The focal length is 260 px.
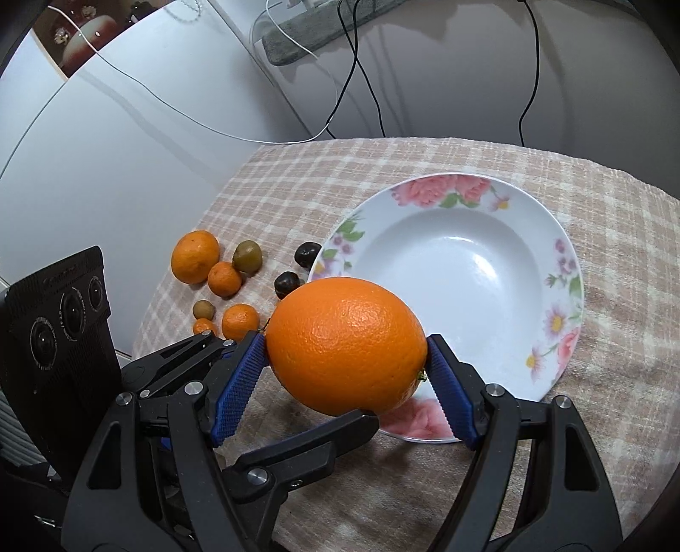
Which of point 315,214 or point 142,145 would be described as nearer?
point 315,214

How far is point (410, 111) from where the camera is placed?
1.273ft

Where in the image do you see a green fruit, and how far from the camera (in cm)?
(247, 256), 25.9 cm

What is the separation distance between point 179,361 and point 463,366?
0.152 meters

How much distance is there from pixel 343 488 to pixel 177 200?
1.540 feet

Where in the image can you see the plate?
(565, 272)

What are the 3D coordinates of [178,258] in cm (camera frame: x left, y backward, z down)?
(20.0, -27.7, -1.2)

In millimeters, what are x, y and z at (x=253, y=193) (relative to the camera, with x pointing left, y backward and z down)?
(134, -370, -113)

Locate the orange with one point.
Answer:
[347, 344]

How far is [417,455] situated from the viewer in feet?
0.395

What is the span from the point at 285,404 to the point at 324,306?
12.3cm

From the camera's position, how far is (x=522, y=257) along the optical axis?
139mm

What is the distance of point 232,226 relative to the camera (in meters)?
0.345

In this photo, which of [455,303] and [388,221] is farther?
[388,221]

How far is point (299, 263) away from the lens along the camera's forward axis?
22.9 centimetres

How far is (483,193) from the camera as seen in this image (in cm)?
16.2

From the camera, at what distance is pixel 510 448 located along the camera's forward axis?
0.143 ft

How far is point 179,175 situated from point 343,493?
1.605 feet

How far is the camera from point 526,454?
0.091 meters

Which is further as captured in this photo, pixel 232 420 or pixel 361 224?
pixel 361 224

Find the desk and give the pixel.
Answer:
[616, 238]
